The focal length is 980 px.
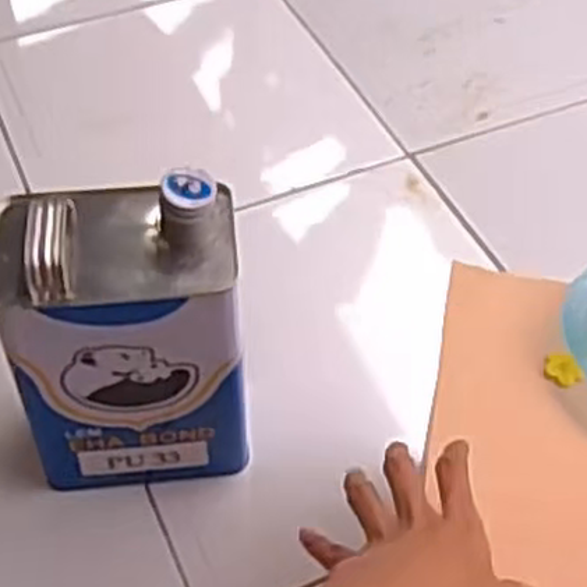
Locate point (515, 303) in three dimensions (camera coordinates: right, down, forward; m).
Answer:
(0.140, 0.006, 0.619)

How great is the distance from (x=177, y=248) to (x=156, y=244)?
0.015 metres

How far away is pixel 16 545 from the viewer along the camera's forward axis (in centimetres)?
77.7

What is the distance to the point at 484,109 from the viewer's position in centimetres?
112.0

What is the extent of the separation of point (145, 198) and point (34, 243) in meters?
0.088

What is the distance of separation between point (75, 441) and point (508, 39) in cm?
73.5

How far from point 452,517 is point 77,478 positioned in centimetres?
41.6

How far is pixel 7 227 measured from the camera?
672mm

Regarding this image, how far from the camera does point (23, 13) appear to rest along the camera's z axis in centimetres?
165.2

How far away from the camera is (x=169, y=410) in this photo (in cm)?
74.0

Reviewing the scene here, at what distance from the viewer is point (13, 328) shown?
660 mm

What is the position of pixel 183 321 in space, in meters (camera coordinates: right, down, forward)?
(-0.075, 0.018, 0.674)

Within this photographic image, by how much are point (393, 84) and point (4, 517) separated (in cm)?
64.7

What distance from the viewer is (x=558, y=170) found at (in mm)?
1083

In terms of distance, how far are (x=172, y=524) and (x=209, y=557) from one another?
0.127 feet

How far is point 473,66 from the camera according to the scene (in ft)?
3.800

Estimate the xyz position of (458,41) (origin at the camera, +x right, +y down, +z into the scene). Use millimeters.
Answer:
(201, -308, 1180)

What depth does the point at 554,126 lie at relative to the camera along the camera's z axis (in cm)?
107.9

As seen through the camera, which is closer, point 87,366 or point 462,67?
point 87,366
